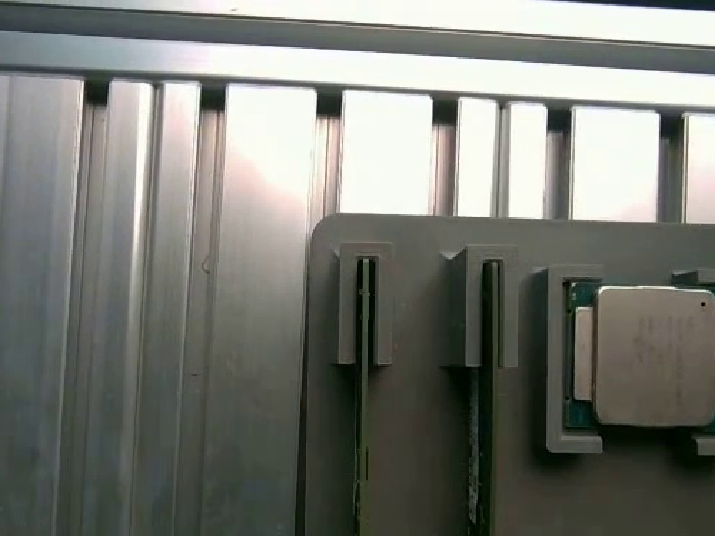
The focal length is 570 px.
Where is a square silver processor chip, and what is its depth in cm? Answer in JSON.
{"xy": [654, 329], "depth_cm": 17.0}
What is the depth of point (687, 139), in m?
0.195
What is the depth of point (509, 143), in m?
0.193
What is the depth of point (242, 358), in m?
0.188
